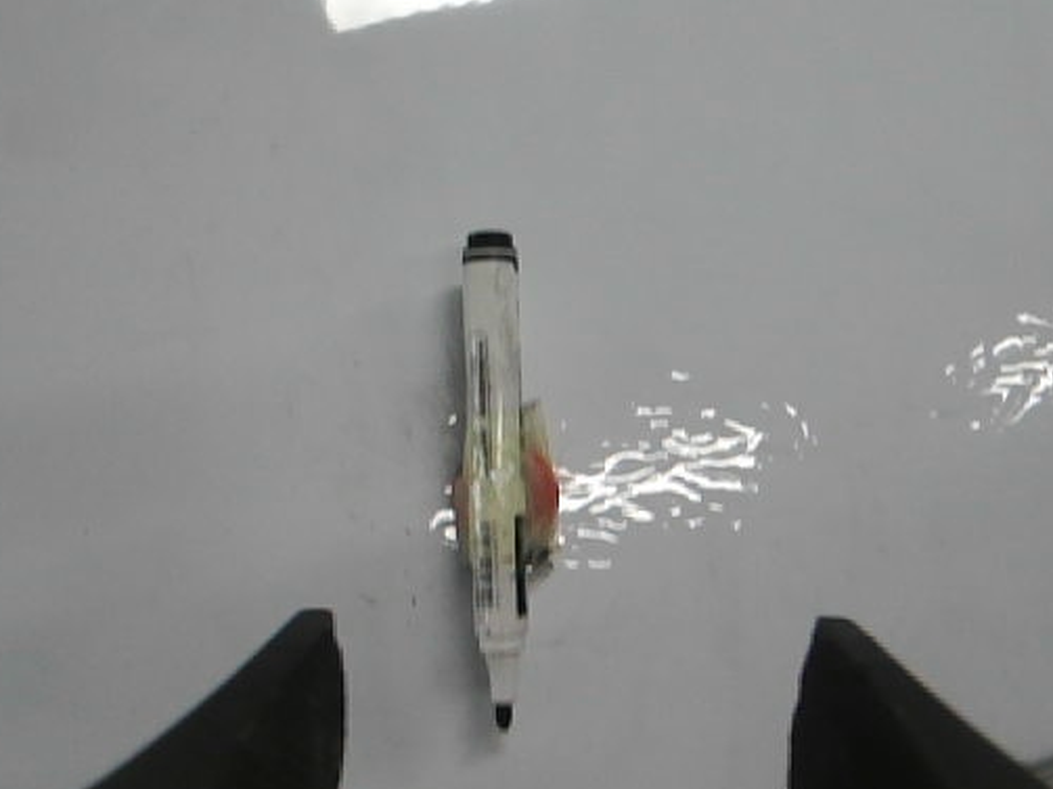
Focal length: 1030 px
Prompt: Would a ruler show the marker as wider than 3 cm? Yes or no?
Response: no

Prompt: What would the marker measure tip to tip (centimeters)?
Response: 13.2 cm

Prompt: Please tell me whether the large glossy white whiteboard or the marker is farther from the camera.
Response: the large glossy white whiteboard

